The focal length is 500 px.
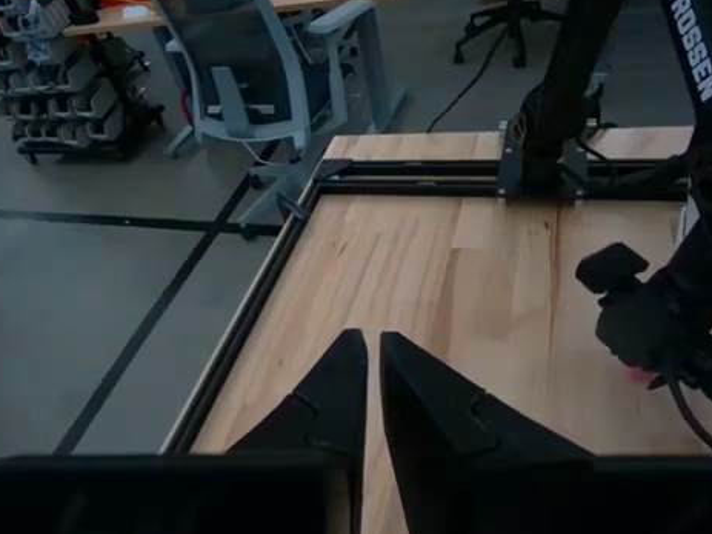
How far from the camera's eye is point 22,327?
208.3 centimetres

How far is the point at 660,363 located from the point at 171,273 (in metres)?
2.033

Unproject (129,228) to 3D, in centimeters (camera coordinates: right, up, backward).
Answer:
(-115.6, 19.6, -247.3)

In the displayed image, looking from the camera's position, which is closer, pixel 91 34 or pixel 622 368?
pixel 622 368

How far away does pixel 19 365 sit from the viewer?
1.917m

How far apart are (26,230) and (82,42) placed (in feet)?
3.581

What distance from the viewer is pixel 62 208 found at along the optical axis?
2736mm

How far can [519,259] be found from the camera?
0.705 meters

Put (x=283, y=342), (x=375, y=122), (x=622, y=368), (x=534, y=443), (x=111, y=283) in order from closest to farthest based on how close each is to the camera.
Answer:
(x=534, y=443) < (x=622, y=368) < (x=283, y=342) < (x=111, y=283) < (x=375, y=122)

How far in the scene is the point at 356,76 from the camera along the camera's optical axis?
2.617m

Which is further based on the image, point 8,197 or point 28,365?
point 8,197

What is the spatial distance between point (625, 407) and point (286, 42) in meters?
1.438

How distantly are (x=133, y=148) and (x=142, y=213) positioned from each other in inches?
29.83

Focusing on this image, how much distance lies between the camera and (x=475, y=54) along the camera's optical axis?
3.158 metres

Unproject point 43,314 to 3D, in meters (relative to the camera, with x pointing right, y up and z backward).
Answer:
(-1.388, -0.212, -2.118)

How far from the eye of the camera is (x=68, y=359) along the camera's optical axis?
1898mm

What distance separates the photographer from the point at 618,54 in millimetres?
2772

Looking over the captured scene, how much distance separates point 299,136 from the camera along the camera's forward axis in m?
1.772

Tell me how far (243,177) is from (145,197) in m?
0.565

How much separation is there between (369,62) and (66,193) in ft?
6.372

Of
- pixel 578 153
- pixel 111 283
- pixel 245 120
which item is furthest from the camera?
pixel 111 283

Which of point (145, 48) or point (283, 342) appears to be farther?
point (145, 48)

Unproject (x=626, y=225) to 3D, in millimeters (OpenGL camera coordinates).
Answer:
(375, 58, -712)
